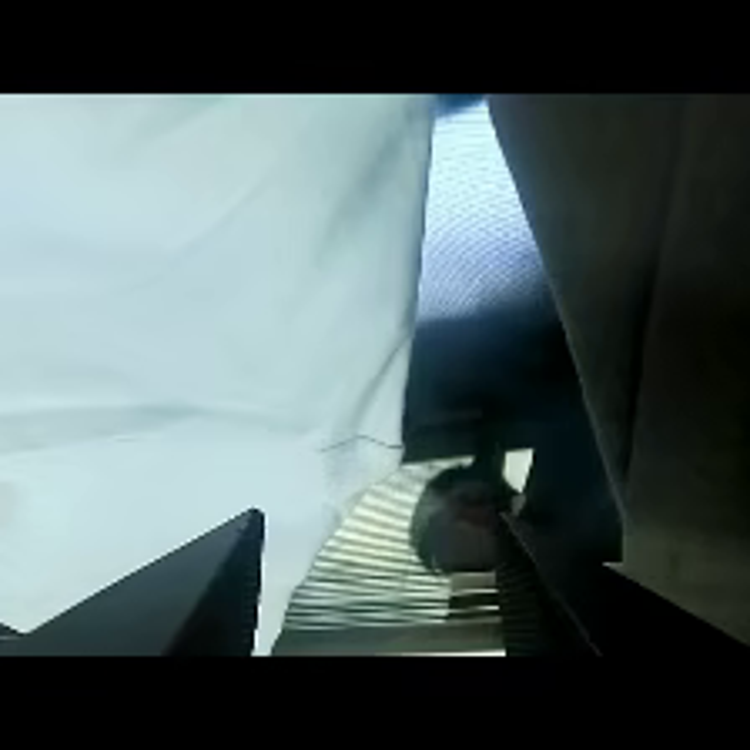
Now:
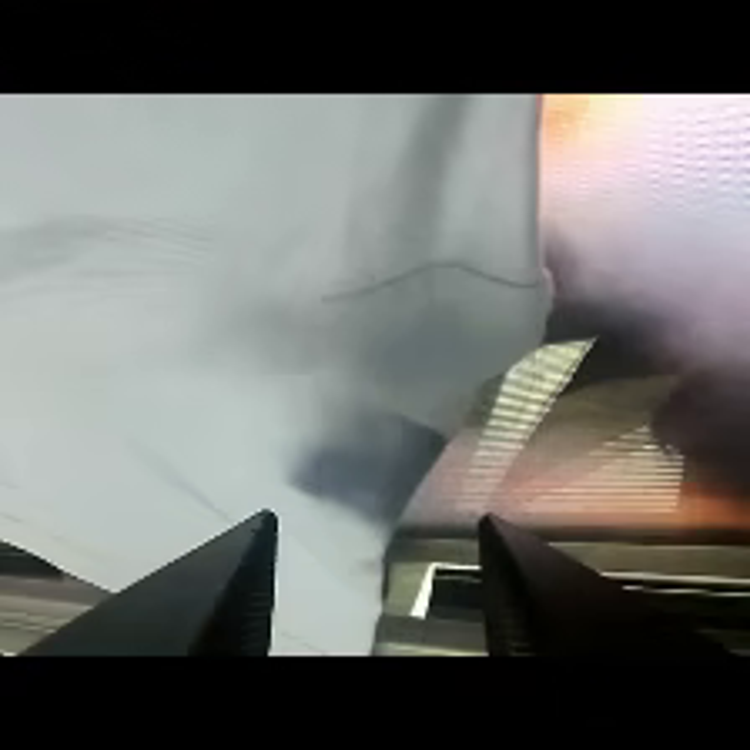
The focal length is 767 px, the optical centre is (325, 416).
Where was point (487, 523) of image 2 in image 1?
on the gripper
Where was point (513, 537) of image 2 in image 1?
on the gripper
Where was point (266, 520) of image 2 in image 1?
on the gripper
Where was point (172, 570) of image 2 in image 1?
on the gripper
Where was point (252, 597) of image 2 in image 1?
on the gripper
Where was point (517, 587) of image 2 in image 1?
on the gripper
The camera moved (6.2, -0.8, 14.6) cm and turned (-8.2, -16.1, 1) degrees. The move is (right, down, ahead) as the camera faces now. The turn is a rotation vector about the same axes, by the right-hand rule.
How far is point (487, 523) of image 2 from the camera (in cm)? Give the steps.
In image 1: it moves with the camera, so can't triangulate
Estimated depth ≈ 15.7 cm
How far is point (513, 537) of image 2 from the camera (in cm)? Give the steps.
In image 1: it moves with the camera, so can't triangulate
Estimated depth ≈ 14.6 cm
